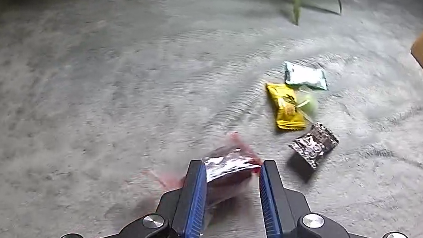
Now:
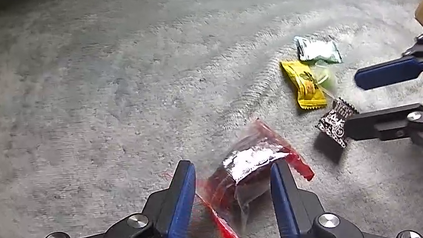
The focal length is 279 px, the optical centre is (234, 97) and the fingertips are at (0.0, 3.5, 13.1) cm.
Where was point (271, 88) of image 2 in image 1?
[254, 106]
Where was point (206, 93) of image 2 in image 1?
[194, 104]
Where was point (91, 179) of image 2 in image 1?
[81, 167]
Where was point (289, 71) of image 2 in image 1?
[273, 92]
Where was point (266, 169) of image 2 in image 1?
[234, 175]
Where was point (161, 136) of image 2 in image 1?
[148, 137]
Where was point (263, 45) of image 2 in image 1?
[254, 66]
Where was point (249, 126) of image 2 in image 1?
[227, 138]
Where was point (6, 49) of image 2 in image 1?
[19, 40]
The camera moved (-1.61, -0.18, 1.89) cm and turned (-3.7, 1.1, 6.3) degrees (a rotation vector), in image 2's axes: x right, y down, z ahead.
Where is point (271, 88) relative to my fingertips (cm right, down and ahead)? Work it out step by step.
Match in image 1: (254, 106)
Lens distortion: small
Without the rotation = (254, 106) rotated by (3.7, -1.1, -6.3) degrees = (249, 86)
Disparity in x = 249 - 271 = -22 px
Pixels from centre = 249 - 234 = 15 px
Depth = (focal length · move right - pixels from centre · move ahead) / disparity = (279 · (-1.61) - 15 · 1.89) / (-22) = (-449.19 - 28.35) / (-22) = -477.54 / (-22) = 21.7 cm
Right of the camera = (x - centre x) · depth / focal length = (271 - 234) · 21.7 / 279 = 2.9 cm
Down from the camera = (y - centre y) · depth / focal length = (88 - 97) · 21.7 / 279 = -0.7 cm
From the fingertips = (right, down, depth) - fingertips = (2.9, -0.7, 21.7) - (0.0, 3.5, 13.1) = (2.9, -4.2, 8.6) cm
Would closing now pinch that exact spot? no
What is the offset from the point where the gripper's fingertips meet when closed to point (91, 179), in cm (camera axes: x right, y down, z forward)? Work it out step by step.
Match in image 1: (81, 167)
Lens distortion: too large to triangulate
Estimated depth ≈ 15.5 cm
Right of the camera ≈ -9.0 cm
Down from the camera ≈ 5.2 cm
From the fingertips = (right, down, depth) - fingertips = (-9.0, 5.2, 15.5) - (0.0, 3.5, 13.1) = (-9.0, 1.7, 2.4) cm
Would closing now pinch that exact spot? no
